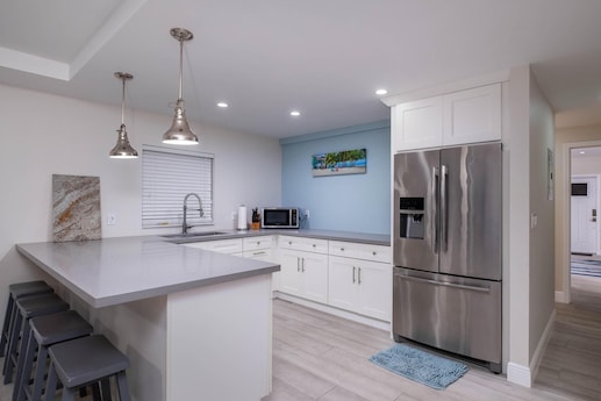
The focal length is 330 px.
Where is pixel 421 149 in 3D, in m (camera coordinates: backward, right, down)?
(-2.95, 1.13, -0.47)

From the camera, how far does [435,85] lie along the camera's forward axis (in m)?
2.78

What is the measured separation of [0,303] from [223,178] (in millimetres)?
2562

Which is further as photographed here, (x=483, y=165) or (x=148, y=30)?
(x=483, y=165)

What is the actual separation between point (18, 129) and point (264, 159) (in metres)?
2.82

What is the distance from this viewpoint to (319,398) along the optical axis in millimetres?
2186

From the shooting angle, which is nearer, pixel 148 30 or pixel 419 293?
pixel 148 30

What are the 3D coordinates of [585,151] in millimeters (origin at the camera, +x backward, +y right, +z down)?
(-6817, 6373, -1088)

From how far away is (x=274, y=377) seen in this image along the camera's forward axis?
2.46 meters

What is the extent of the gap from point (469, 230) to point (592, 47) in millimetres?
1466

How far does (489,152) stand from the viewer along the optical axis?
2.45m

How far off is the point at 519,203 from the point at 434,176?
68 centimetres

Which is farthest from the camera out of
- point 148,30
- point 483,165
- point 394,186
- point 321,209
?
point 321,209

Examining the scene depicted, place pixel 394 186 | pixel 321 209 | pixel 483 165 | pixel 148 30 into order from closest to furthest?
pixel 148 30 < pixel 483 165 < pixel 394 186 < pixel 321 209

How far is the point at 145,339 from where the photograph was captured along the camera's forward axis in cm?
178

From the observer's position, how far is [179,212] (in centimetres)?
429

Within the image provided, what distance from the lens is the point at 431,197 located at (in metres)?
2.76

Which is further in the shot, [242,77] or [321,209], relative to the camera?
[321,209]

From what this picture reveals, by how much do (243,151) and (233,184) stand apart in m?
0.52

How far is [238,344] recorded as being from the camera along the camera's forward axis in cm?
189

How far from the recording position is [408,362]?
8.63ft

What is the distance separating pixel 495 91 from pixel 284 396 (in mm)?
2775

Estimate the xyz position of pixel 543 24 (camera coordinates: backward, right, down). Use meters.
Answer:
(-1.80, 1.41, -1.01)
